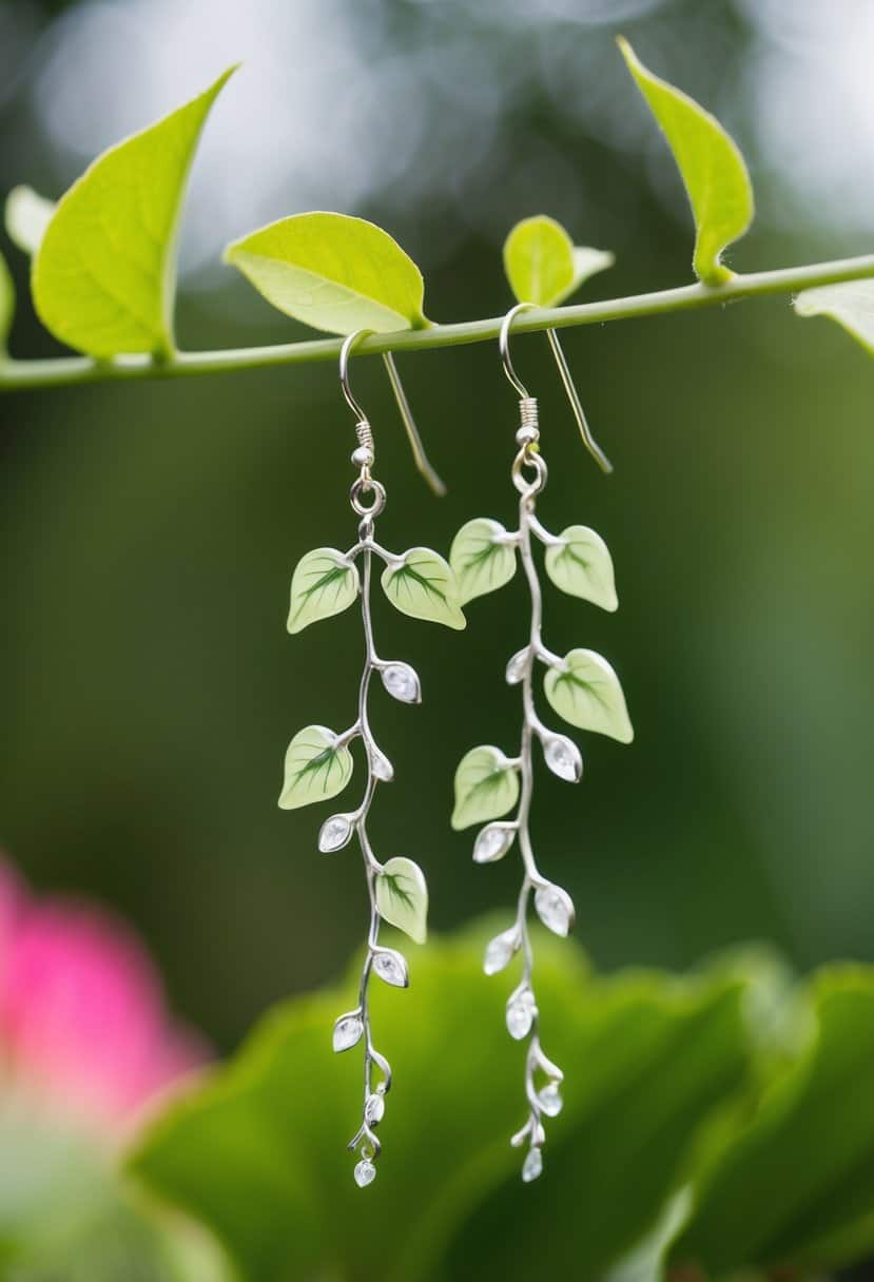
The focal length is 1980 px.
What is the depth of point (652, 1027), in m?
0.21
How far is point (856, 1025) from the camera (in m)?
0.20
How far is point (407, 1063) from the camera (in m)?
0.21
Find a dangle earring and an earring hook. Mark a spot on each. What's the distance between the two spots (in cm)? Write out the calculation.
Dangle earring: at (565, 694), depth ≈ 16.3 cm
Earring hook: at (564, 382), depth ≈ 17.5 cm
Difference in the image plane ≈ 2.7 cm
Depth difference = 17.5 − 16.3 = 1.2 cm
Straight-line distance = √(difference in the image plane² + depth difference²) = √(2.7² + 1.2²) = 3.0 cm
